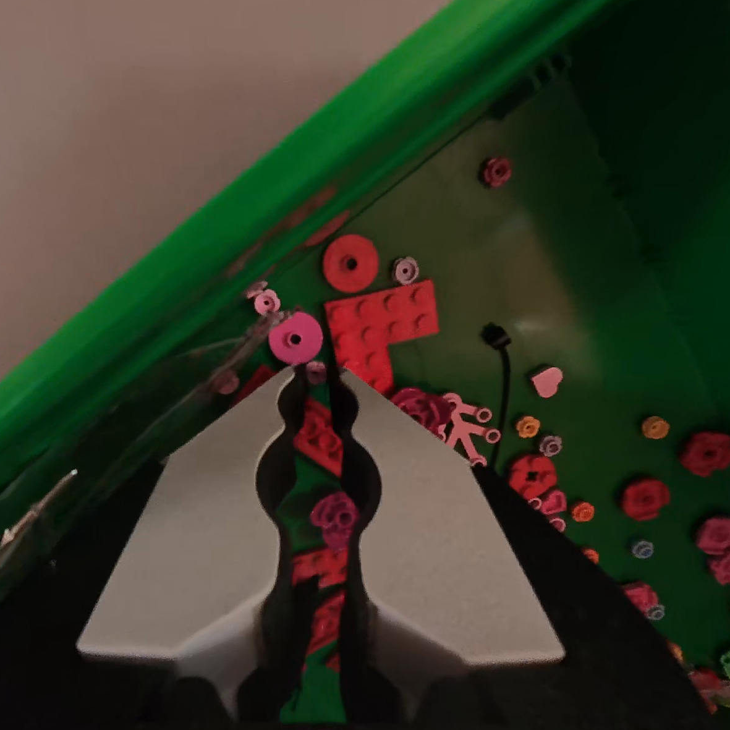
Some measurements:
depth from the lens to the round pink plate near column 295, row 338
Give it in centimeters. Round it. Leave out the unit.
15
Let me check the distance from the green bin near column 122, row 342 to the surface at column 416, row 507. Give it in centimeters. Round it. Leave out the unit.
6
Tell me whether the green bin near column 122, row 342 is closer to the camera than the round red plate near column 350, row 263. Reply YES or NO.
YES
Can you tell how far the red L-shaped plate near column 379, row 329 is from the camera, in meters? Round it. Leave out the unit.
0.15
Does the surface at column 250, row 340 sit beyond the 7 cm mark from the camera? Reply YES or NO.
YES
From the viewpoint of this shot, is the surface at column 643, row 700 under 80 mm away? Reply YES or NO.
YES
